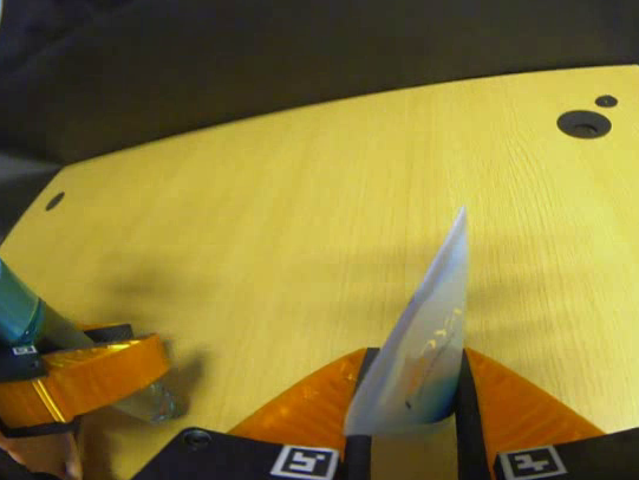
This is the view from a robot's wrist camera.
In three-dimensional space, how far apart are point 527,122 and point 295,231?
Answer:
Around 247 mm
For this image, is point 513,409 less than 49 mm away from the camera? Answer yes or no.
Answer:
No
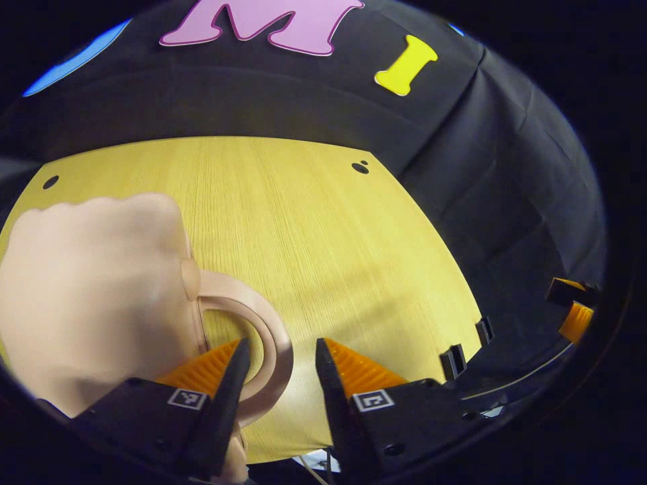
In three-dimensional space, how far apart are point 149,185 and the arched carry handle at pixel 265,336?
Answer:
Around 344 mm
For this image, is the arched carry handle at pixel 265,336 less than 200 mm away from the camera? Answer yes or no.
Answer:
Yes
